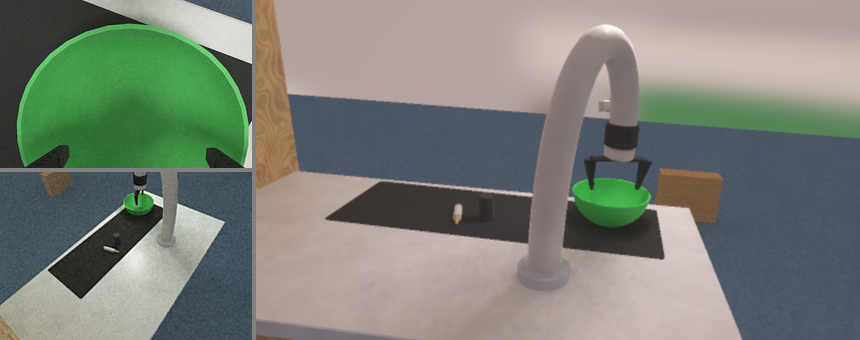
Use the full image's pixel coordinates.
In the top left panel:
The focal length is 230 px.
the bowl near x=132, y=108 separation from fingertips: 7.1 centimetres
